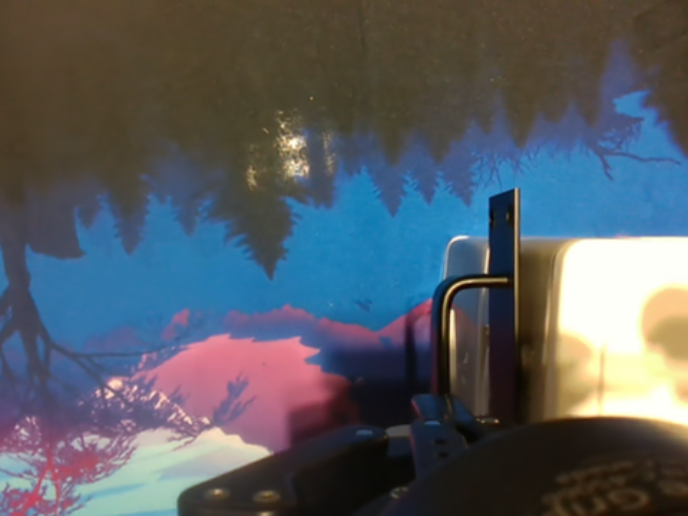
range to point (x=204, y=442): 41.7 cm.
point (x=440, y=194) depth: 42.0 cm.
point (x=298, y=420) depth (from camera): 42.1 cm.
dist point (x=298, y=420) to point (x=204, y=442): 6.2 cm.
